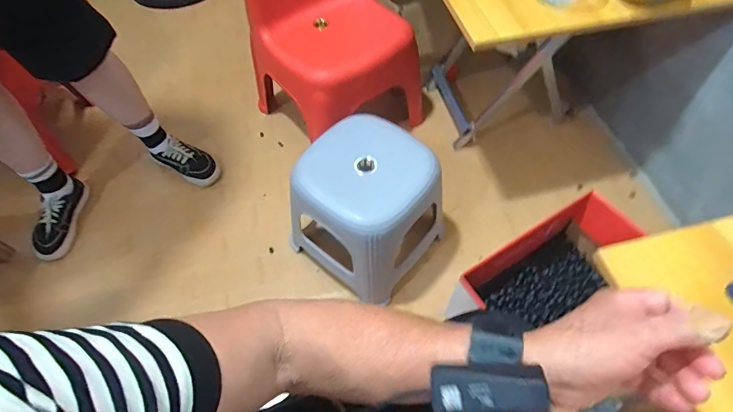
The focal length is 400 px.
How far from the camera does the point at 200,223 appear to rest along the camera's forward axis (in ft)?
3.69

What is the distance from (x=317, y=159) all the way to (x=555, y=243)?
0.65 metres

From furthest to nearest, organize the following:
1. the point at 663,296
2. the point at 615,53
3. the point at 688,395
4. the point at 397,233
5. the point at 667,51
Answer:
the point at 615,53 → the point at 667,51 → the point at 397,233 → the point at 663,296 → the point at 688,395

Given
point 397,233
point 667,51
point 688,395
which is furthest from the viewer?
point 667,51

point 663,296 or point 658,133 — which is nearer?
point 663,296

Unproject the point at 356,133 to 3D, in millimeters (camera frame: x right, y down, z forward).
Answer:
(-22, -157, 870)

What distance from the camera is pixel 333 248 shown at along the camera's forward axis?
3.713 feet

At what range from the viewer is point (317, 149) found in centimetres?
86.1

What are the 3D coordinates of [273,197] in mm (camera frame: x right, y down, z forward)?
(-262, -23, 1139)

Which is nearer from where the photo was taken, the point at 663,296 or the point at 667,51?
the point at 663,296

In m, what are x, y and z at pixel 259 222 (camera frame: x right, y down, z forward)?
(-0.297, 0.046, 1.117)

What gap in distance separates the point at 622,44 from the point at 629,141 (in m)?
0.29

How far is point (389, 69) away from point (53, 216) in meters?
0.96

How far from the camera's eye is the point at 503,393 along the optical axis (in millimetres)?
239

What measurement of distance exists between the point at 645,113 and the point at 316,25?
37.45 inches

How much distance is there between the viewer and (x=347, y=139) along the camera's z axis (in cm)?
87.4

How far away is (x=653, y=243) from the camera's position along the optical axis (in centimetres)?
48.4

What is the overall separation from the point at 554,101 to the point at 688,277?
830mm

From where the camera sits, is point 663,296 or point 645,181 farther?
point 645,181

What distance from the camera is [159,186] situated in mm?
1147

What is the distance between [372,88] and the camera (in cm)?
105.0

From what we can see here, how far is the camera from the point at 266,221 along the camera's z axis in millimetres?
1114

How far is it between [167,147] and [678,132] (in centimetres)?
136.1
